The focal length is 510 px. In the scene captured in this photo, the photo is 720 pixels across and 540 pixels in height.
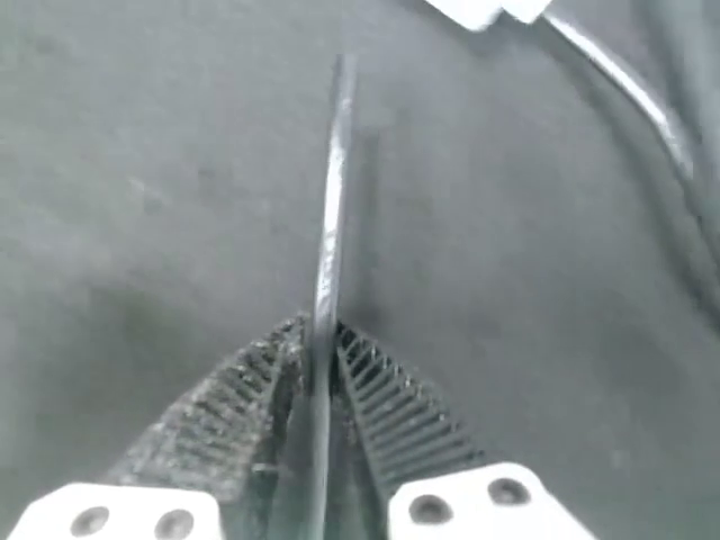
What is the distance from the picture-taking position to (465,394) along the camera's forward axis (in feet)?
0.440

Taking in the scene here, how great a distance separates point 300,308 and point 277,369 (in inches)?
1.23

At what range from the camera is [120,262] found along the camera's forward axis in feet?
0.442

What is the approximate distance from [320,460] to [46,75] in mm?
121

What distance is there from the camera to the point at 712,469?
0.437ft

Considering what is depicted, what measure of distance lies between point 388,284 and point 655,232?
2.67 inches

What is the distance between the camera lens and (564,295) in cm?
13.1

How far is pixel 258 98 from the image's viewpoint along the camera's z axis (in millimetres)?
129

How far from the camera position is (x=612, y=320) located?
0.430ft

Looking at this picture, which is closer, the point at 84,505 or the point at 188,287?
the point at 84,505

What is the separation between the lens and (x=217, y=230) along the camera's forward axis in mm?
133

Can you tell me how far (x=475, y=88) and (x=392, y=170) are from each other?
0.029m

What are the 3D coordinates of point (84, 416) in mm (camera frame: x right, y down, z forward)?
(-73, 42, 139)

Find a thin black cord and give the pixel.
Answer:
(332,203)

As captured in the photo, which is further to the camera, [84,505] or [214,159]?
[214,159]

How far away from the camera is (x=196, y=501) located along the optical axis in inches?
2.70

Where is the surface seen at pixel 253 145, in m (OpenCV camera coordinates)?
(-0.025, -0.030, 0.131)
